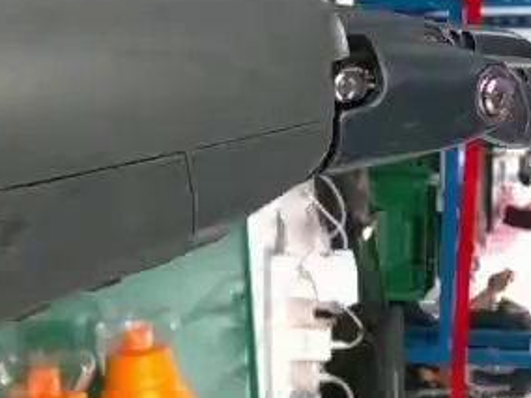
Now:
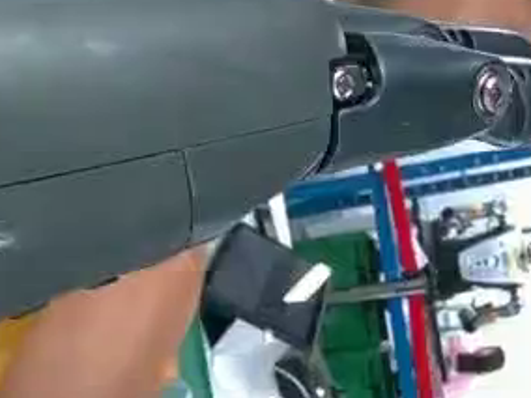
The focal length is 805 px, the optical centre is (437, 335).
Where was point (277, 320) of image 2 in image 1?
hidden
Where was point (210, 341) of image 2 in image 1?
hidden
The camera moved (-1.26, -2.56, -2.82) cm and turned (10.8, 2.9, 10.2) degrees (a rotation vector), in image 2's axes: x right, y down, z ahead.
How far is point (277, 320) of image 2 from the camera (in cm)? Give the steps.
Same point in image 1: hidden, so can't triangulate
Estimated depth ≈ 97.7 cm
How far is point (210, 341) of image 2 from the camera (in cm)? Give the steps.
Same point in image 1: hidden, so can't triangulate
Estimated depth ≈ 94.0 cm
